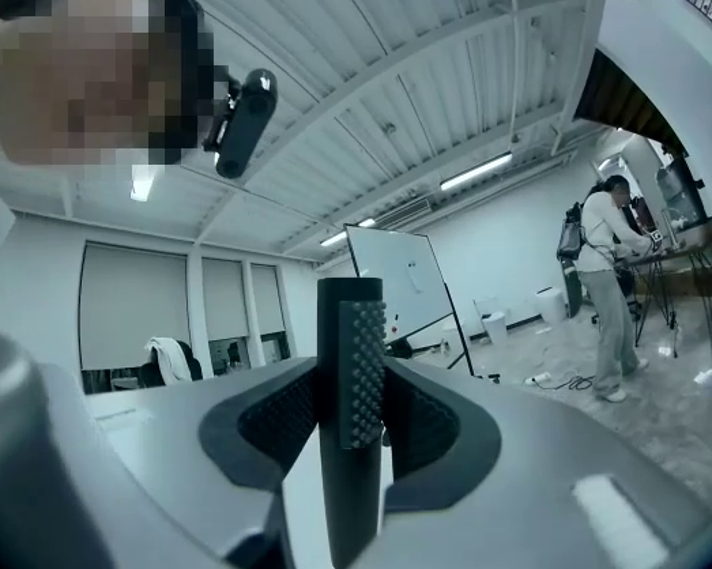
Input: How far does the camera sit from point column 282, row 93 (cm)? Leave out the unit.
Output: 123.6
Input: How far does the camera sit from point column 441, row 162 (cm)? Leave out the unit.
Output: 245.6
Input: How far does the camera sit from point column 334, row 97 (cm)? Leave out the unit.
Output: 131.8
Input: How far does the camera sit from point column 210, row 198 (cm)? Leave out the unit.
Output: 219.0
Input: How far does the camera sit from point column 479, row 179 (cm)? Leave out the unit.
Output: 322.8
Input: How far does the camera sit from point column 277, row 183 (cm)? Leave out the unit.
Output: 234.2
